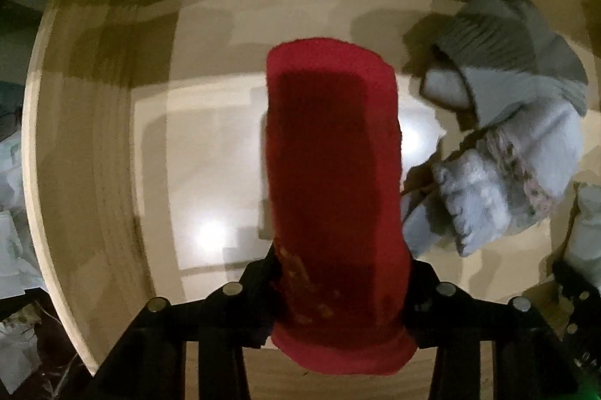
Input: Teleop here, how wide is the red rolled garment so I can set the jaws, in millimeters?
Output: 42
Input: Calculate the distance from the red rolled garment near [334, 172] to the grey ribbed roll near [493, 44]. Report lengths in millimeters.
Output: 94
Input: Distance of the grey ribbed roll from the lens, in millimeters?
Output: 96
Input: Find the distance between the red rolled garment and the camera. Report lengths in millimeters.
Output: 77
